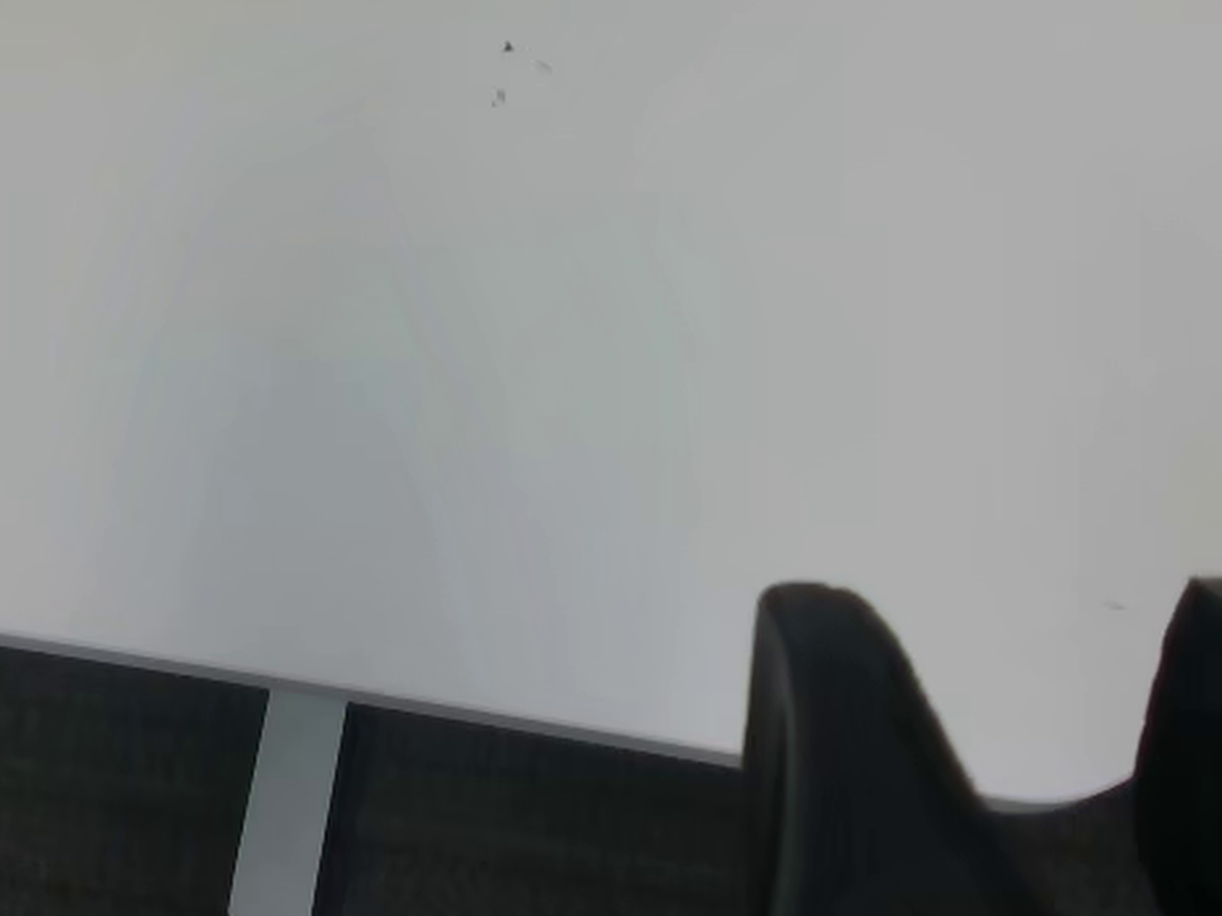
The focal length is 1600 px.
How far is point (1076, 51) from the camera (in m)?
0.58
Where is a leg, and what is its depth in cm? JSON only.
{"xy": [283, 838], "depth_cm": 141.5}
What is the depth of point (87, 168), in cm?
56.5
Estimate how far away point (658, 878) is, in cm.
140.4
